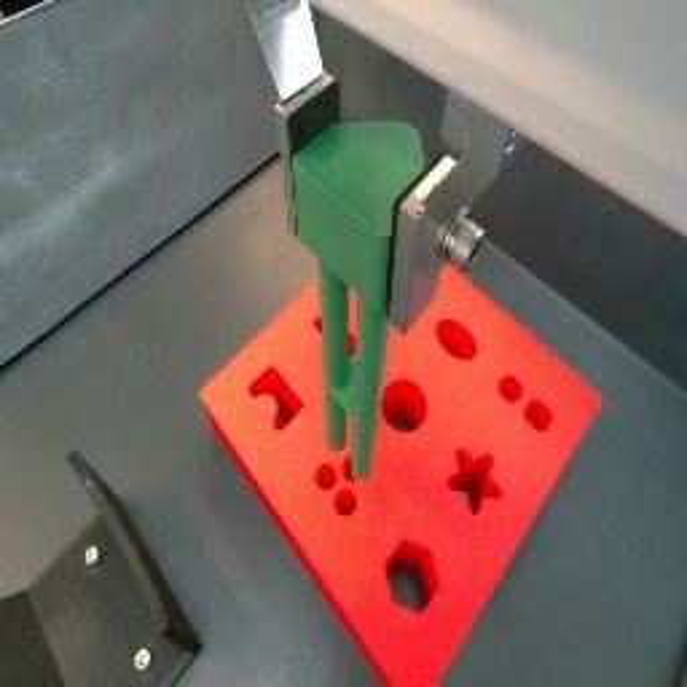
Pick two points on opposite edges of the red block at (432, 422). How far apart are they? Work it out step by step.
Physical span ≈ 22.7 cm
Edges: (301, 554), (525, 330)
Span in the image = √((525 - 301)² + (554 - 330)²) = 317 px
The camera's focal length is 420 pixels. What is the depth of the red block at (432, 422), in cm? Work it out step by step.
Distance = focal length × physical span / span in the image = 420 × 22.7 / 317 = 30.1 cm
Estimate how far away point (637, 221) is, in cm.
34.6
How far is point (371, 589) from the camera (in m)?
0.267
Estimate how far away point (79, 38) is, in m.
0.426
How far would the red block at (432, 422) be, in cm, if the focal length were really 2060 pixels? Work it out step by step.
Distance = focal length × physical span / span in the image = 2060 × 22.7 / 317 = 147.5 cm
